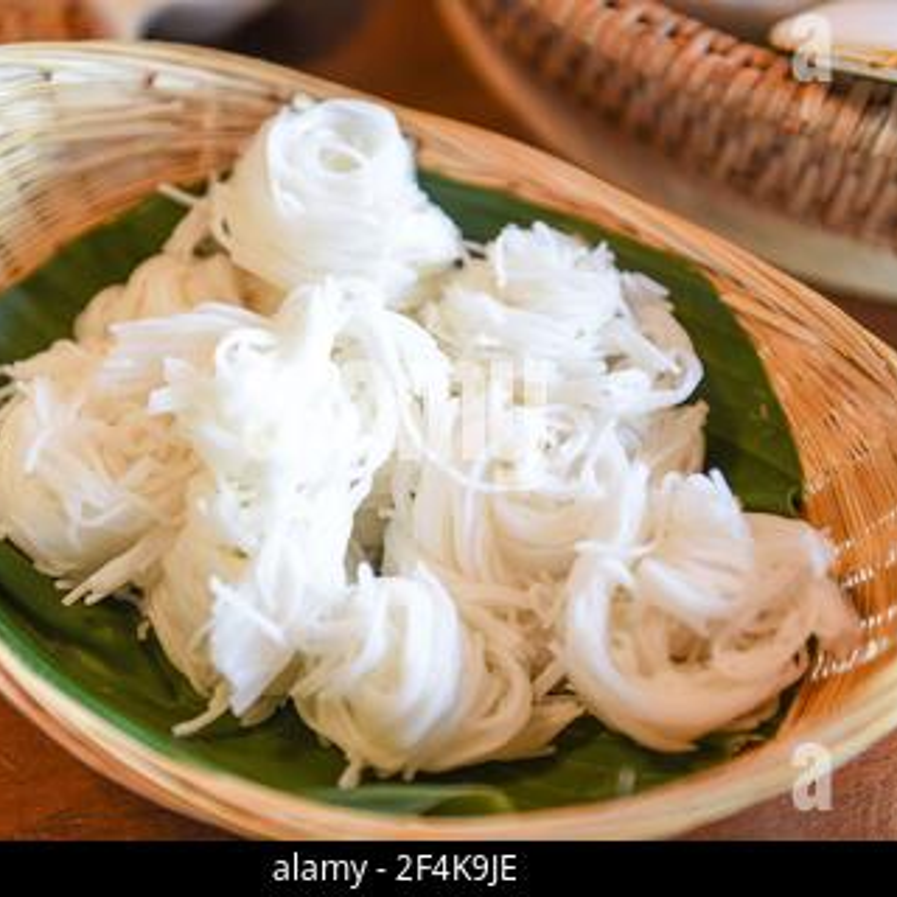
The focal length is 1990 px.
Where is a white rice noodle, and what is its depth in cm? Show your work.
Position in the image: (693, 609)
Endpoints: (567, 671), (828, 545)
Apparent span = √((828 − 567)² + (671 − 545)²) = 290 px
Actual span ≈ 5.9 cm
Depth = focal length × actual span ÷ apparent span = 1990 × 5.9 ÷ 290 = 40.5 cm
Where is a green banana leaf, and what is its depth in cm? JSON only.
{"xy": [284, 747], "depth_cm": 41.1}
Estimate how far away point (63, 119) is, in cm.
48.9
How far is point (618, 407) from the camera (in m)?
0.441
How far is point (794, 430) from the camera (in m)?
0.451
